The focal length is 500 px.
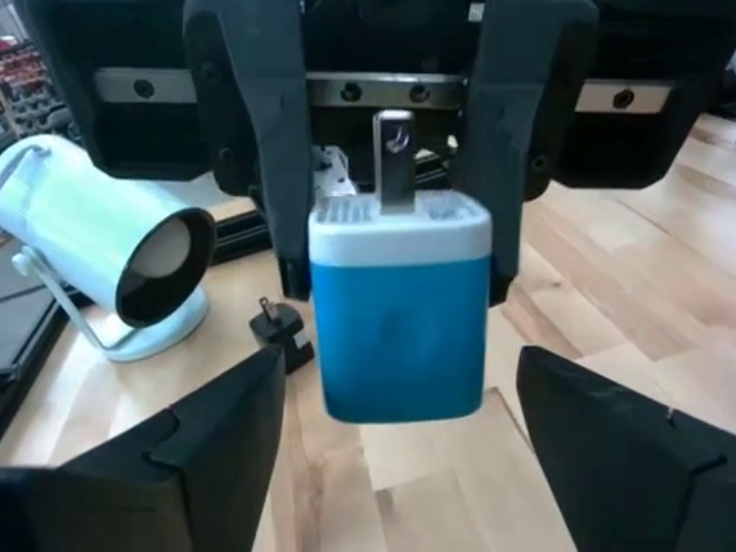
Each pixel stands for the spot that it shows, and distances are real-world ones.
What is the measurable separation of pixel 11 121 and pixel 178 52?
434.4 cm

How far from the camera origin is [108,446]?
62 mm

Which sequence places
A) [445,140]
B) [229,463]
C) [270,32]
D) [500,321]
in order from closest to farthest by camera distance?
[229,463] < [270,32] < [445,140] < [500,321]

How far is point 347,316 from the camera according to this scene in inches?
3.60

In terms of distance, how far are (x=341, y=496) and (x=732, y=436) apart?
0.780ft

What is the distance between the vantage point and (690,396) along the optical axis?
273mm

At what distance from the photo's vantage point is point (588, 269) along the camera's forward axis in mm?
386

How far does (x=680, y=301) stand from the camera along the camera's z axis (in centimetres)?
33.5

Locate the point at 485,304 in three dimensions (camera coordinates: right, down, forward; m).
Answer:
(0.022, 0.005, 0.096)

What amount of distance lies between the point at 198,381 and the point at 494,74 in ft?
1.11

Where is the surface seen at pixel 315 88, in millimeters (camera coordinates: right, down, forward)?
(-15, -54, 142)

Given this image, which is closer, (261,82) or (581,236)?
(261,82)

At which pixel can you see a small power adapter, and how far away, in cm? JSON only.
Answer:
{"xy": [399, 313], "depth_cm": 9.1}

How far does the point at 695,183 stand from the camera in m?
0.45

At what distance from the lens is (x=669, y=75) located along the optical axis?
143 millimetres

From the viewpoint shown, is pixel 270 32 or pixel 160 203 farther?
pixel 160 203

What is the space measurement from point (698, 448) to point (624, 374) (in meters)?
0.26

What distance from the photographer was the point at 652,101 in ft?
0.49
